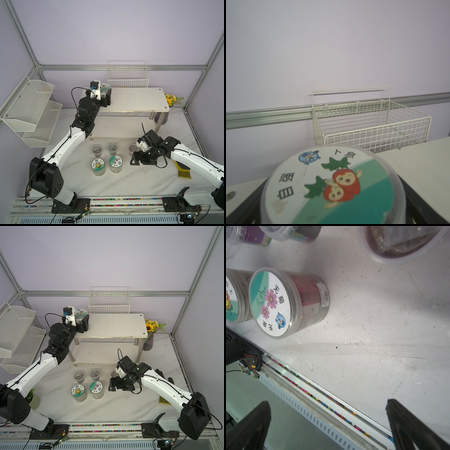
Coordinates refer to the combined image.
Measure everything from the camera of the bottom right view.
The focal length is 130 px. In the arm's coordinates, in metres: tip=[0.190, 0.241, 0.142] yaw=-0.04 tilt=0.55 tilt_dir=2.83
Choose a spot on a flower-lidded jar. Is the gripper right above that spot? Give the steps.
Flower-lidded jar: at (270, 304)
Where the gripper would land: (369, 346)
Error right in the image ≈ -0.106 m
Error up in the image ≈ 0.063 m
Image right, in the arm's axes = (cos(yaw), sin(yaw)) = (cos(-0.04), sin(-0.04)) = (0.999, -0.040)
Image up, in the arm's axes = (-sin(yaw), cos(yaw)) = (0.040, 0.999)
Move = error right × image right + error up × image up = -0.106 × (0.999, -0.040) + 0.063 × (0.040, 0.999) = (-0.103, 0.067) m
New position = tip + move = (0.190, 0.241) + (-0.103, 0.067) = (0.087, 0.308) m
Length of the move = √((-0.103)² + 0.067²) = 0.123 m
Lined up (within 0.02 m)? 0.123 ≥ 0.02, so no
